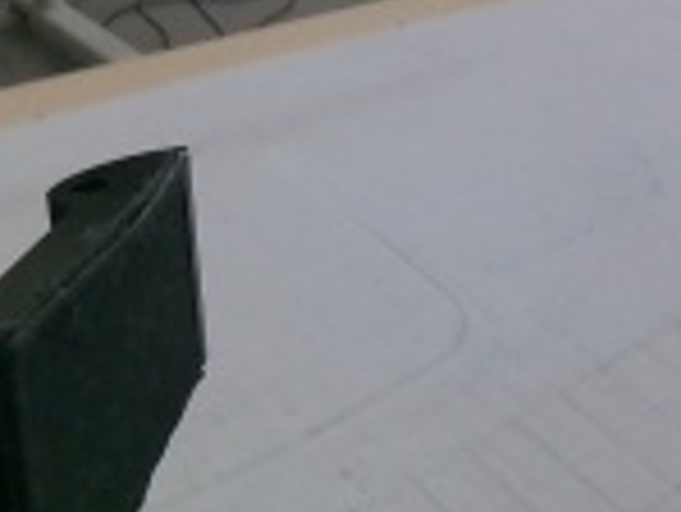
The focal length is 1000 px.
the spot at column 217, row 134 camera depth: 17.7 inches.
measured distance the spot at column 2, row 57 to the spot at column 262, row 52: 63.5 inches.
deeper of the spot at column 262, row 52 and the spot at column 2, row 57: The spot at column 2, row 57.
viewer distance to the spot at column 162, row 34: 83.0 inches.
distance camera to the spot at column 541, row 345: 13.1 inches.
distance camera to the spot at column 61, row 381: 3.0 inches.
